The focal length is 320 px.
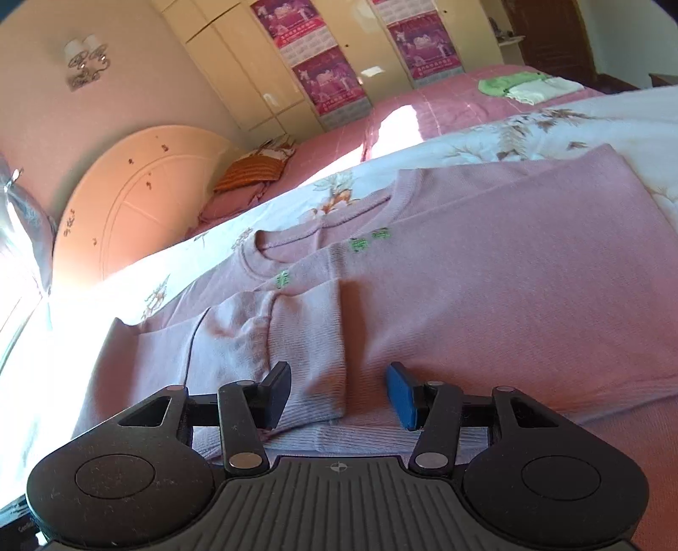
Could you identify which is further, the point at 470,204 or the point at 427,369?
the point at 470,204

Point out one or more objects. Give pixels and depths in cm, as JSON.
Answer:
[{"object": "folded sleeve cuff", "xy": [305, 339], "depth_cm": 19.7}]

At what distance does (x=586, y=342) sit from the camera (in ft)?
0.362

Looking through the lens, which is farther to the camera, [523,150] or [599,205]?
[523,150]

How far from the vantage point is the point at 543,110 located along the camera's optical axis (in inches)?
9.88

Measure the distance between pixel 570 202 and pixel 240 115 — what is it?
2.504m

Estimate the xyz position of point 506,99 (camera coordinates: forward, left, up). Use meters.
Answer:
(0.876, -0.611, 0.706)

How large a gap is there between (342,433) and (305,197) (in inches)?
11.10

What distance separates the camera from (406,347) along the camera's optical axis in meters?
0.164

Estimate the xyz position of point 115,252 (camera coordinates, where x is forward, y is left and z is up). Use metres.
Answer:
(1.049, 0.917, 0.166)

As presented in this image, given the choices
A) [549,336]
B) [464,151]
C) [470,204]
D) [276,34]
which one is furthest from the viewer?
[276,34]

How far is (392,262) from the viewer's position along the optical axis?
8.28 inches

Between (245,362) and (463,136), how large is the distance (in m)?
0.296

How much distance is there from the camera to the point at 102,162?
1016 mm

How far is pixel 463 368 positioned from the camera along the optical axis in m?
0.139

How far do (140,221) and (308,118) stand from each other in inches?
59.02

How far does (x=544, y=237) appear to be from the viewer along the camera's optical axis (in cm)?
15.8

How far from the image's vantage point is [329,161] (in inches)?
53.12
